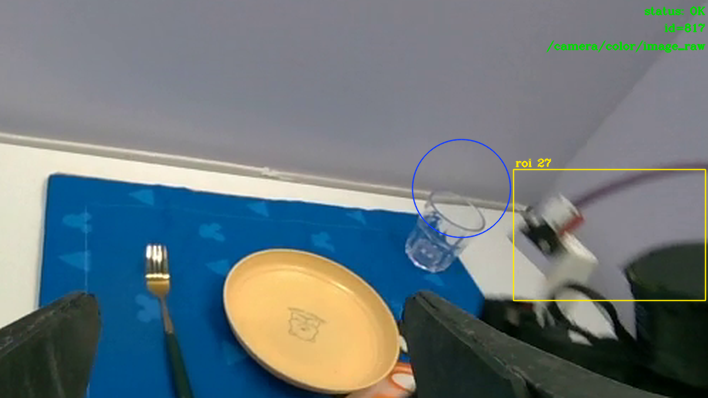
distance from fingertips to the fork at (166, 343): 397 mm
